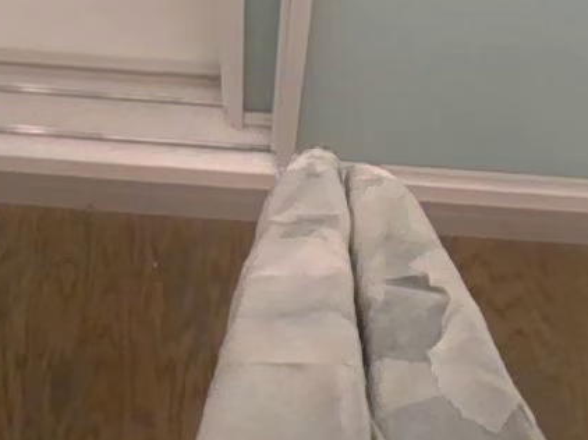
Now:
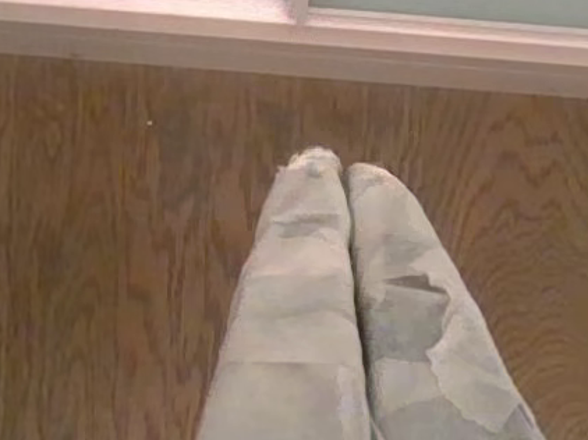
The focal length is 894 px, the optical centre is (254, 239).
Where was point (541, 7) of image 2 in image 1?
[491, 156]
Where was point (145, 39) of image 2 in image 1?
[151, 191]
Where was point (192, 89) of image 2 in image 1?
[192, 235]
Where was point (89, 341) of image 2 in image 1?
out of view
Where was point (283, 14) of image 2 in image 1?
[271, 167]
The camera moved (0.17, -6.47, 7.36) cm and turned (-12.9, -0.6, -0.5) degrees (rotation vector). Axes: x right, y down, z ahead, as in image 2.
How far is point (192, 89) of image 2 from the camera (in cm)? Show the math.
Match in image 1: (192, 235)
Lens distortion: small
Without the rotation = (192, 235) rotated by (12.9, 0.6, 0.5) degrees = (201, 30)
Shift in y = 30 - 89 = -59 px
Pixels from centre = 30 - 239 = -209 px
Depth = (focal length * move down - pixels from centre * move ahead) / shift = (894 * (-6.47) - (-209) * 7.36) / (-59) = (-5784.18 - (-1538.24)) / (-59) = -4245.94 / (-59) = 72.0 cm
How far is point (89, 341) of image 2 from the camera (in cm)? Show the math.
Match in image 1: out of view, so can't triangulate
Depth: about 66.7 cm
